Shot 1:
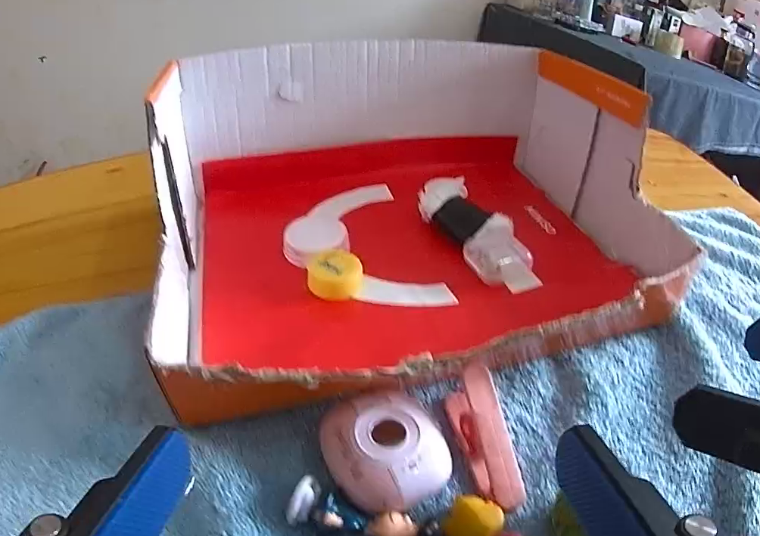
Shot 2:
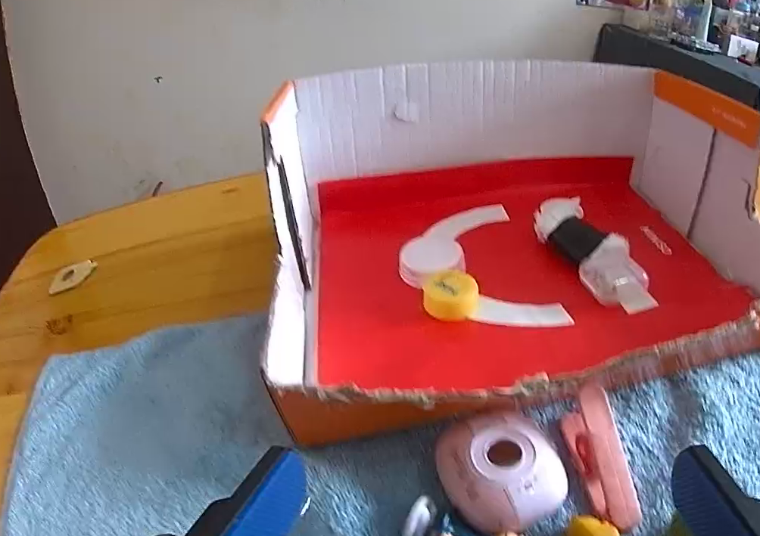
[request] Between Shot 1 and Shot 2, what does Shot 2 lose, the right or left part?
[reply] Right
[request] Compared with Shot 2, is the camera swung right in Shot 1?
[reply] Yes
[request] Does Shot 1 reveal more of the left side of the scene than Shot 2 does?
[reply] No
